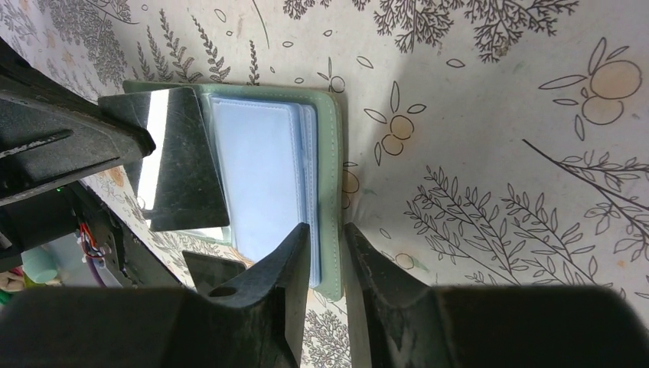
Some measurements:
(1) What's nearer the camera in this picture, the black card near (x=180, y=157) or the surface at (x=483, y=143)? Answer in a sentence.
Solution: Of the surface at (x=483, y=143) and the black card near (x=180, y=157), the one nearer the lens is the surface at (x=483, y=143).
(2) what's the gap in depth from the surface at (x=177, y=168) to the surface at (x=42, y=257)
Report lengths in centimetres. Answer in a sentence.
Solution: With the surface at (x=177, y=168) set to zero depth, the surface at (x=42, y=257) sits at 42.8 centimetres.
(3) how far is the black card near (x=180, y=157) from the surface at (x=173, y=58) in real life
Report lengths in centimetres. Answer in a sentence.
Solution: The real-world distance between the surface at (x=173, y=58) and the black card near (x=180, y=157) is approximately 5.8 centimetres.
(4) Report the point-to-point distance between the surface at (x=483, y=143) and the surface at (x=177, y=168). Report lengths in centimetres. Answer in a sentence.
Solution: distance from the surface at (x=483, y=143) to the surface at (x=177, y=168) is roughly 16.1 centimetres
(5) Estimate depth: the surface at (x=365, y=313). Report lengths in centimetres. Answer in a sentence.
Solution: From the viewpoint of this photo, the surface at (x=365, y=313) is 6.2 centimetres away.
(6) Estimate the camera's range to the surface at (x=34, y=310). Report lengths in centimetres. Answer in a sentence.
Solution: The distance from the camera to the surface at (x=34, y=310) is 3.2 centimetres.
